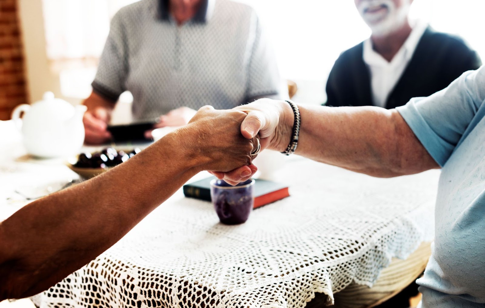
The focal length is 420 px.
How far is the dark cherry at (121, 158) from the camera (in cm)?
106.0
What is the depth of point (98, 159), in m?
1.022
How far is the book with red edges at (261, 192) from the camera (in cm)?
93.7
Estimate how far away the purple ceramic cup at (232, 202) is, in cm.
80.0
